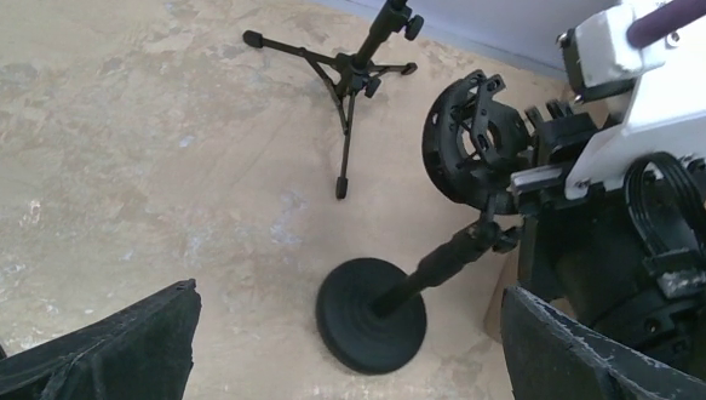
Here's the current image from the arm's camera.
Question: Please tell me the depth of the spot at pixel 413,387 as seen from the camera.
a: 2306 mm b: 1060 mm c: 224 mm d: 487 mm
Answer: d

Question: Please tell me the depth of the spot at pixel 62,224 as seen from the camera.
a: 431 mm b: 240 mm
Answer: a

Question: Please tell me the depth of the spot at pixel 113,196 as seen from the camera.
a: 453 mm b: 112 mm c: 55 mm d: 225 mm
Answer: a

Question: Please tell me the depth of the spot at pixel 629,109 as seen from the camera.
a: 88 mm b: 150 mm
Answer: b

Question: Please tell me the depth of the spot at pixel 121,370 as seen from the camera.
a: 890 mm b: 209 mm c: 431 mm d: 101 mm
Answer: d

